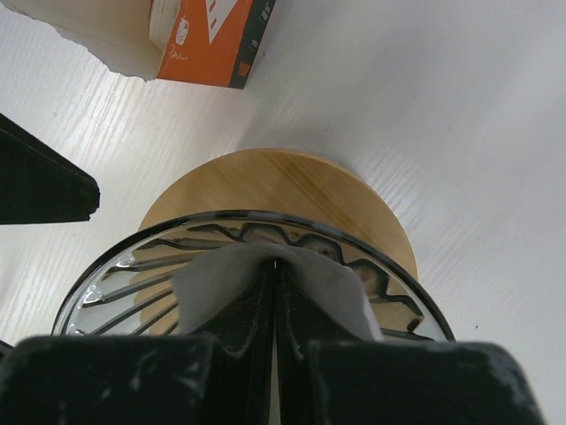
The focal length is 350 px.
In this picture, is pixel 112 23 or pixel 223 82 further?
pixel 223 82

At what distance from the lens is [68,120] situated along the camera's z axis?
0.23 meters

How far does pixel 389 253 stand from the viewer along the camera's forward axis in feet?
0.45

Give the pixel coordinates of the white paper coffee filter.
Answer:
(206, 284)

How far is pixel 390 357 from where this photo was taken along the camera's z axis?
3.2cm

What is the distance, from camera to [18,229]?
0.860 feet

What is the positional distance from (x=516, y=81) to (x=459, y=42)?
1.67 inches

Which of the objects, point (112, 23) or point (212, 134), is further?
point (212, 134)

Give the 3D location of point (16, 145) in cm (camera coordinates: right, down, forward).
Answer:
(-6.0, -1.6, 7.7)

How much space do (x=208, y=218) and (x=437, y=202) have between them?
171 mm

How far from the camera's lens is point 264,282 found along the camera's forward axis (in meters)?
0.11

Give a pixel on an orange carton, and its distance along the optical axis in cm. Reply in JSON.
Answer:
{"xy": [215, 41], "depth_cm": 13.8}

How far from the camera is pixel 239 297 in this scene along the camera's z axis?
9.6cm

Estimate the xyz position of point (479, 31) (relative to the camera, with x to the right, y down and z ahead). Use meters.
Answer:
(0.115, -0.107, 0.200)

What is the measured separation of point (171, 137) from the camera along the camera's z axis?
0.23m

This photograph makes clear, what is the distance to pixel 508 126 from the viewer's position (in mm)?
215

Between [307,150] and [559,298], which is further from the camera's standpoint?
[559,298]

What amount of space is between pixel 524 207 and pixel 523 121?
5.7 cm

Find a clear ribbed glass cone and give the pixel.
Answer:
(133, 266)

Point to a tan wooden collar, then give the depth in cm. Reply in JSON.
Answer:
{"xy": [291, 181], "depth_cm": 13.0}

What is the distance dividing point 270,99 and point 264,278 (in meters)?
0.14
